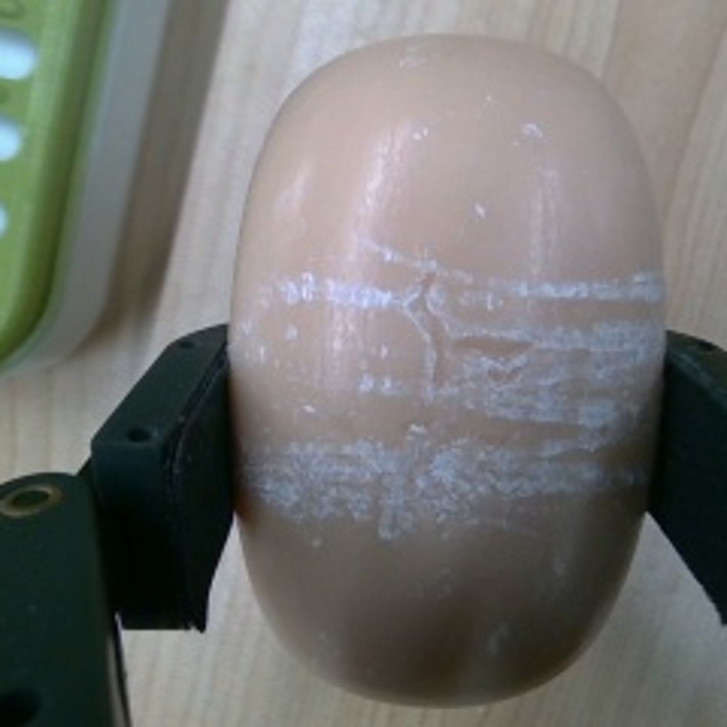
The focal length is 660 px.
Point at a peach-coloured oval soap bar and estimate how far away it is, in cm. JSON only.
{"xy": [446, 304], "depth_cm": 6.9}
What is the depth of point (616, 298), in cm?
7.2
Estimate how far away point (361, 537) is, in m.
0.07
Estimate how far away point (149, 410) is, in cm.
7.3
